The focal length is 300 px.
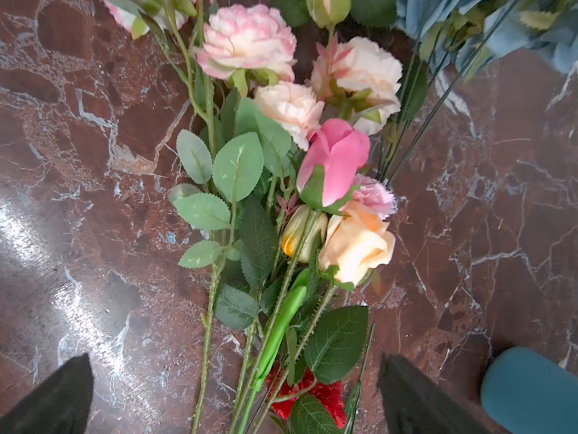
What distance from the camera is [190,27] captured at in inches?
8.47

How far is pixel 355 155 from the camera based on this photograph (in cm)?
21.1

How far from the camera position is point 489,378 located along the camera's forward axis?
0.449 metres

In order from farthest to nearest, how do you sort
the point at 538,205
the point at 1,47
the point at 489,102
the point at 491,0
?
1. the point at 538,205
2. the point at 489,102
3. the point at 491,0
4. the point at 1,47

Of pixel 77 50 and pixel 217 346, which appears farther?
pixel 217 346

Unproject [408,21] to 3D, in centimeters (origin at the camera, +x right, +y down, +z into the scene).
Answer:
(8.7, -13.7, 23.6)

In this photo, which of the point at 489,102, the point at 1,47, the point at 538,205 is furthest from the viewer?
the point at 538,205

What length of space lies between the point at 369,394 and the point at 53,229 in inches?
14.60

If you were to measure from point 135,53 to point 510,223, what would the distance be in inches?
17.97

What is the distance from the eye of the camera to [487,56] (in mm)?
286

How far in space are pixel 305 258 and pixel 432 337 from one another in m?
0.248

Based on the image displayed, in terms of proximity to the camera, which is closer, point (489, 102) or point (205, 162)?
point (205, 162)

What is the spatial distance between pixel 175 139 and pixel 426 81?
215mm

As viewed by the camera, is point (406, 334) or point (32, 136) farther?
point (406, 334)

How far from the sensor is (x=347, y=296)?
0.336 metres

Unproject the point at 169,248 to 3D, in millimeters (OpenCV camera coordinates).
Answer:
(-103, 25, 243)

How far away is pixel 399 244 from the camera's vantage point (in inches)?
13.90

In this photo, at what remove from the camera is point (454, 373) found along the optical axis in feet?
1.440

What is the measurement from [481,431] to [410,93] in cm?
24.5

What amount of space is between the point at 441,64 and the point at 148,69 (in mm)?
257

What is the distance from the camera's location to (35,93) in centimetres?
17.7

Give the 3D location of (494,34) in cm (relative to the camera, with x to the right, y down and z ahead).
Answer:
(14.9, -12.7, 24.7)

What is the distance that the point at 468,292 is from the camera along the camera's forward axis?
41.8 cm
